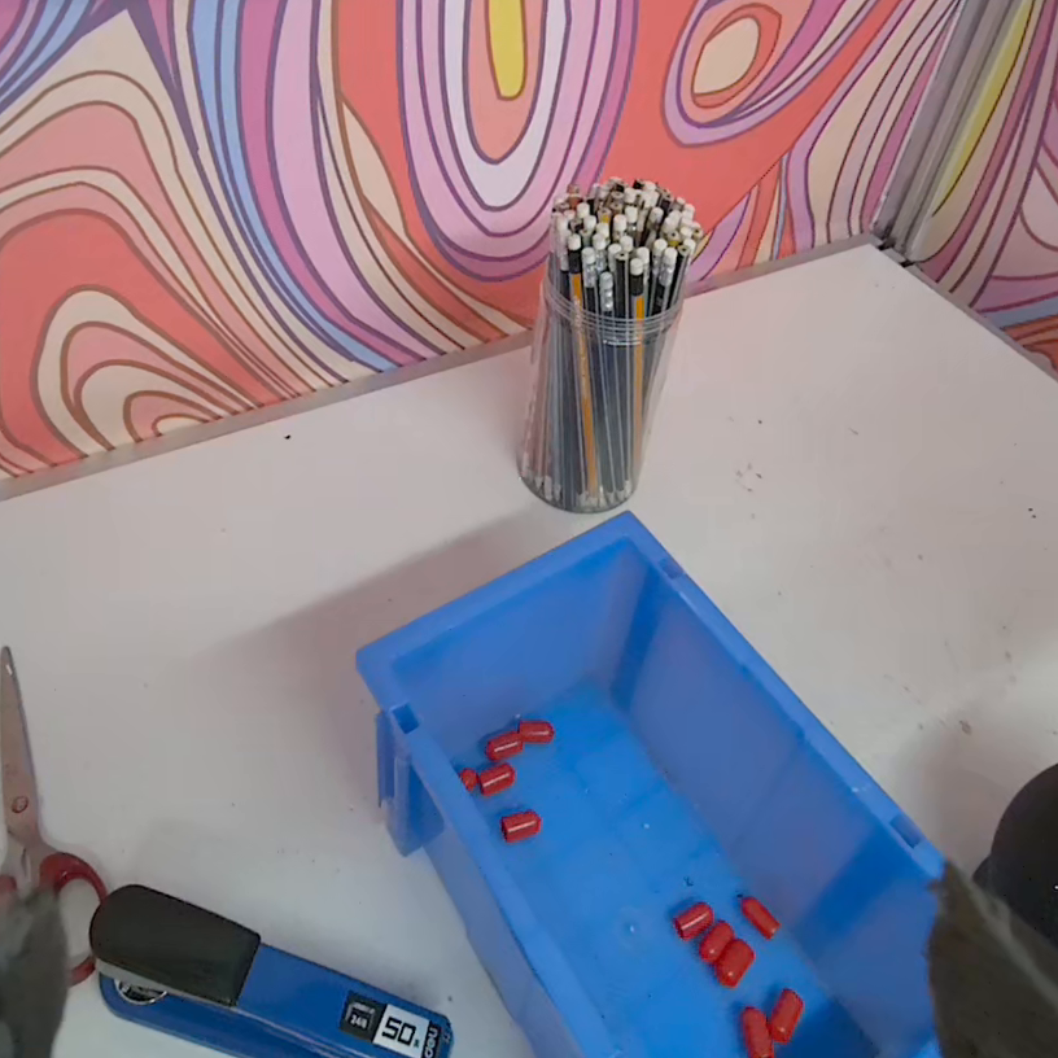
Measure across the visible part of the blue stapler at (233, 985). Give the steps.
True span ≈ 14.5 cm
Edges: (91, 938), (448, 1057)
Span in the image = √((448 − 91)² + (1057 − 938)²) = 376 px
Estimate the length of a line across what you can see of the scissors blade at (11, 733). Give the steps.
True span ≈ 10.8 cm
Edges: (1, 649), (27, 850)
Span in the image = √((27 − 1)² + (850 − 649)²) = 203 px
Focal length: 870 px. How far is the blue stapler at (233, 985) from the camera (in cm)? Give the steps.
Distance from the camera = focal length × true span ÷ span in the image = 870 × 14.5 ÷ 376 = 33.6 cm
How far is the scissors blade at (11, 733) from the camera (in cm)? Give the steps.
Distance from the camera = focal length × true span ÷ span in the image = 870 × 10.8 ÷ 203 = 46.3 cm
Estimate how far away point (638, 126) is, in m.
0.668
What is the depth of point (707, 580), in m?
0.547
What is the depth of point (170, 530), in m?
0.549
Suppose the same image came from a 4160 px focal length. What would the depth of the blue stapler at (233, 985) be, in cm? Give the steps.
Distance from the camera = focal length × true span ÷ span in the image = 4160 × 14.5 ÷ 376 = 160.4 cm
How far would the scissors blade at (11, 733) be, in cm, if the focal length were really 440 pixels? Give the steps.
Distance from the camera = focal length × true span ÷ span in the image = 440 × 10.8 ÷ 203 = 23.4 cm
